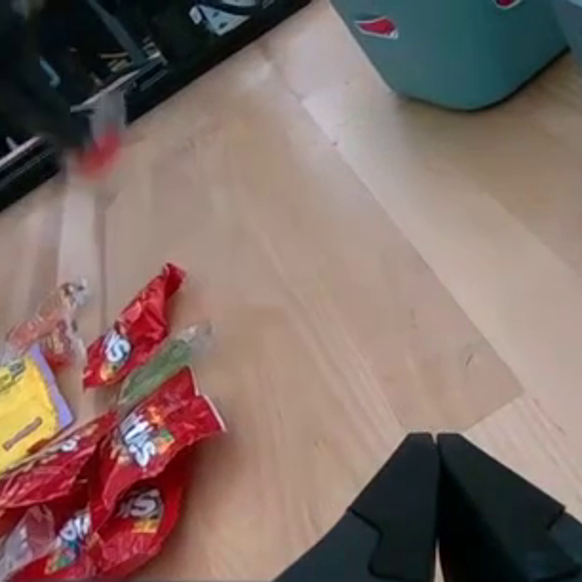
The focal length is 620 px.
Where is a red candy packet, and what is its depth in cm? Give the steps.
Location: (122, 349)
Edges: (87, 386), (180, 286)
Size in the image = √((180 - 87)² + (386 - 286)²) = 137 px
Actual size ≈ 8.3 cm
Depth = focal length × actual size / size in the image = 620 × 8.3 / 137 = 37.6 cm
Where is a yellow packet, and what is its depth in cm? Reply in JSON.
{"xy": [8, 415], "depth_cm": 35.9}
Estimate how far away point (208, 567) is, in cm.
24.2
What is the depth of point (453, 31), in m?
0.32
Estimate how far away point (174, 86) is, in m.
0.65
